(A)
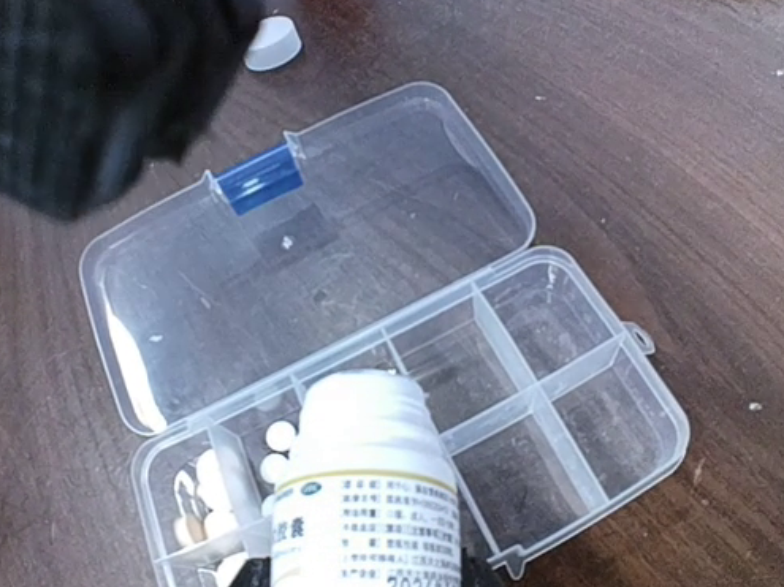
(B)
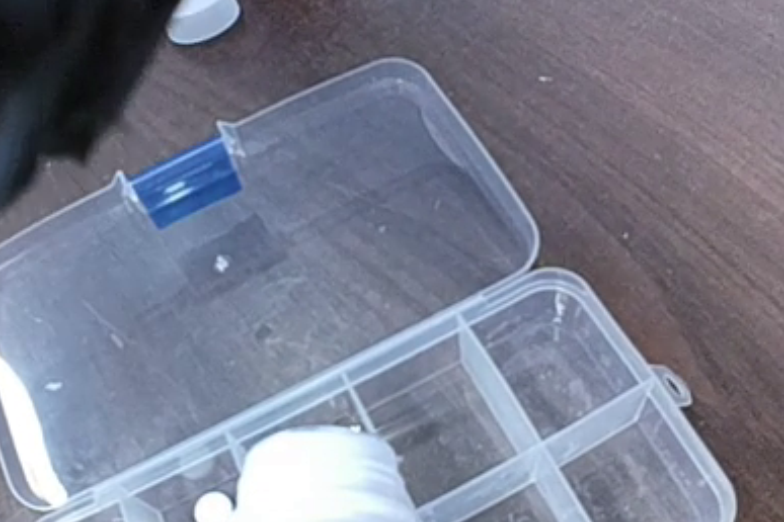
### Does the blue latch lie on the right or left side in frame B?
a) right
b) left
b

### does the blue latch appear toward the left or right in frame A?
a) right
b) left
b

